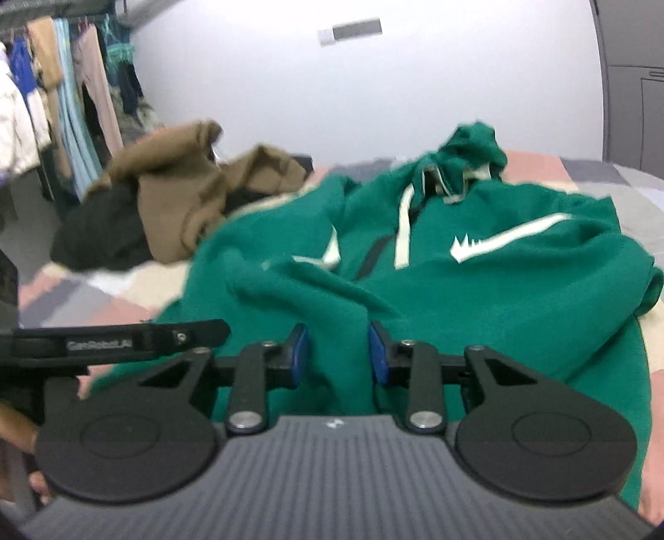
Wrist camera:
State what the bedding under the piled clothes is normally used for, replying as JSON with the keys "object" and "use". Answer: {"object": "bedding", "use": "covering a bed for sleeping or resting"}
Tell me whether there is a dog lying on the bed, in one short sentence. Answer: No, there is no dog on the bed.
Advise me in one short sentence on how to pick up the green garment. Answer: Pinch a raised fold of the fabric firmly and lift slowly so it doesn't snag or drag other things along.
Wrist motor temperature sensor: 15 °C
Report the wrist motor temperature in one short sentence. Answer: The wrist motor temperature is 15 °C.
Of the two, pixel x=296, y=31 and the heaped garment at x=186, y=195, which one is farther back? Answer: That would be pixel x=296, y=31.
